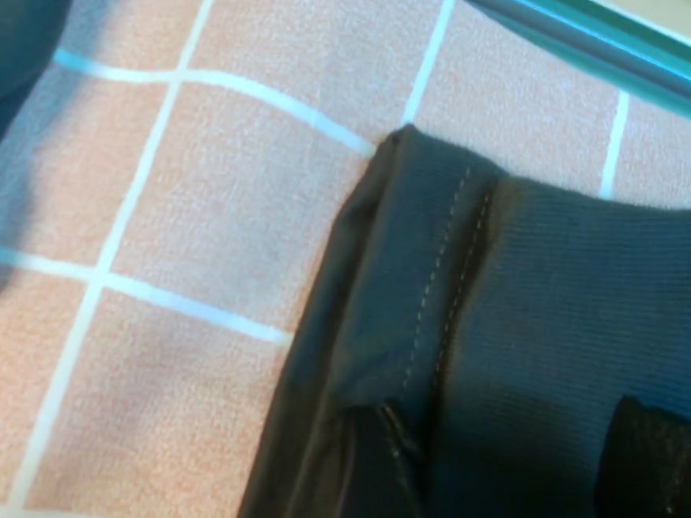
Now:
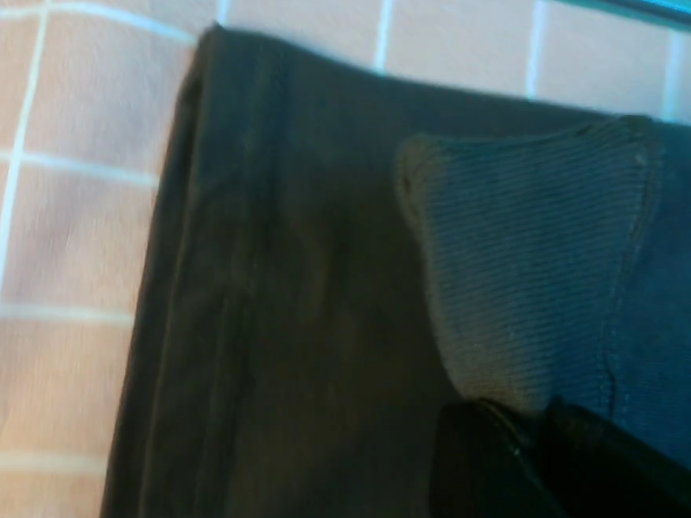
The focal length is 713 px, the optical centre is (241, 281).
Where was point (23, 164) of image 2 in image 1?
[106, 290]
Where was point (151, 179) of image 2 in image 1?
[278, 337]
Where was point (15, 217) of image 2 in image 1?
[79, 367]
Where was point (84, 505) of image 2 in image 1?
out of view
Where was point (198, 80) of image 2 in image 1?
[370, 206]
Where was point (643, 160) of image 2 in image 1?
out of view
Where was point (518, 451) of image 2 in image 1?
on the gripper
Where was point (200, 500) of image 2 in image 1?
out of view
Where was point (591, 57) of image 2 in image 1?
out of view
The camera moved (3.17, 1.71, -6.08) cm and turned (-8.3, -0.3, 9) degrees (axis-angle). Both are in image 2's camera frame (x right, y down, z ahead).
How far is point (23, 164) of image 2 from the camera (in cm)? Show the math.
In image 1: (106, 290)
Lens distortion: small
Without the rotation = (106, 290) rotated by (8.3, 0.3, -9) degrees = (104, 208)
Disparity in x = 104 - 23 = 81 px
Pixels from centre = 104 - 241 = -137 px
Depth = (focal length * move right - pixels from centre * move ahead) / disparity = (713 * 3.17 - (-137) * (-6.08)) / 81 = (2260.21 - 832.96) / 81 = 1427.25 / 81 = 17.6 cm
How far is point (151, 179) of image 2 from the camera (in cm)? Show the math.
In image 1: (278, 337)
Lens distortion: small
Without the rotation = (278, 337) rotated by (8.3, 0.3, -9) degrees = (282, 227)
Disparity in x = 282 - 151 = 131 px
Pixels from centre = 282 - 241 = 41 px
Depth = (focal length * move right - pixels from centre * move ahead) / disparity = (713 * 3.17 - 41 * (-6.08)) / 131 = (2260.21 - (-249.28)) / 131 = 2509.49 / 131 = 19.2 cm
